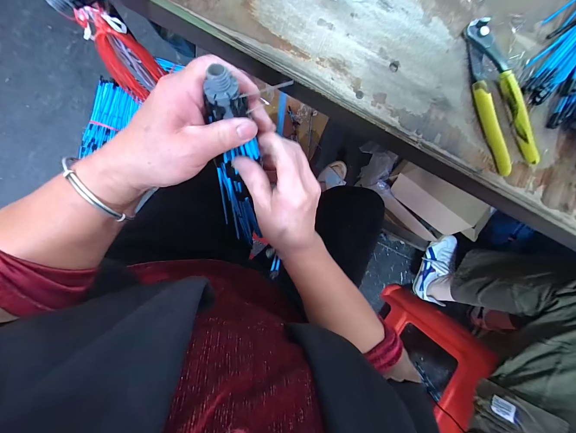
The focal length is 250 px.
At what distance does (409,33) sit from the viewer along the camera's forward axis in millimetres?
267

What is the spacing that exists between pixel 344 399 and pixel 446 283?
809 mm

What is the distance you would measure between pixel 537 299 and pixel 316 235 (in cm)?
59.8

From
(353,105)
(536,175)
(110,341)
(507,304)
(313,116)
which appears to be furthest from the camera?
(313,116)

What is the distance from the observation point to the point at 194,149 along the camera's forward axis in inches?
6.68

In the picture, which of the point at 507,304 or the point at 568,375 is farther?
the point at 507,304

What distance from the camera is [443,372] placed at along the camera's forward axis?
3.491 feet

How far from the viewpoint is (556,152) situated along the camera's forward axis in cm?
29.3

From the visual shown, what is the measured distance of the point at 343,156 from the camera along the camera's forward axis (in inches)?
42.98

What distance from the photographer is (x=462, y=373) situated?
66.9 cm

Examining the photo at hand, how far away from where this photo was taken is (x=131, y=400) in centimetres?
10.5

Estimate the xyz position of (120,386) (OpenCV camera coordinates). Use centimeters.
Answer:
(-7.3, 7.5, 10.8)

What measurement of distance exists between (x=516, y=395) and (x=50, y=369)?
0.703m

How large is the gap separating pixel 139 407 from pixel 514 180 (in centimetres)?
38.9

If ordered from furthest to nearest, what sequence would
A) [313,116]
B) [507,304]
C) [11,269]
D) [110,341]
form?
[313,116] → [507,304] → [11,269] → [110,341]

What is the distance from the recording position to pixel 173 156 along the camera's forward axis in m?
0.168

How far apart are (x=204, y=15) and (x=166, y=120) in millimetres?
151

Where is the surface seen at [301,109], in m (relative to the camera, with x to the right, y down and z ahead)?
(0.057, -0.459, 1.056)

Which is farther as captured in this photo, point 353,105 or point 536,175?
point 536,175

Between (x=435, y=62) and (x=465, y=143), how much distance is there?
9.6 cm

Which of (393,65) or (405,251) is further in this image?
(405,251)

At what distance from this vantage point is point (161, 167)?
171mm

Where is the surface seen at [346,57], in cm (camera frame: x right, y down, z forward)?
(6.1, -16.5, 25.6)
